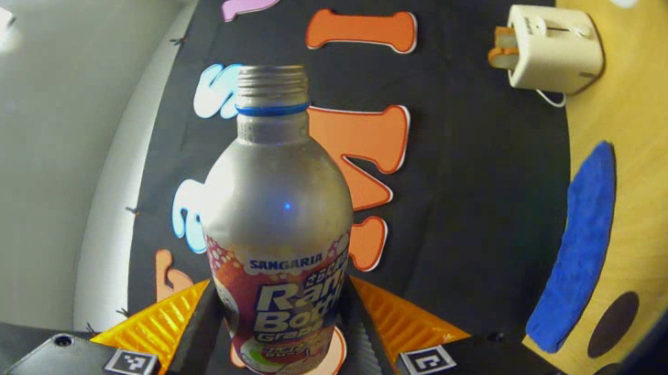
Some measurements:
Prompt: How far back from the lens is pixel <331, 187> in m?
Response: 0.100 m

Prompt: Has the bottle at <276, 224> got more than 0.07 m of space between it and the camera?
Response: yes

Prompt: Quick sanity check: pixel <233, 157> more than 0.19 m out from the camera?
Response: no

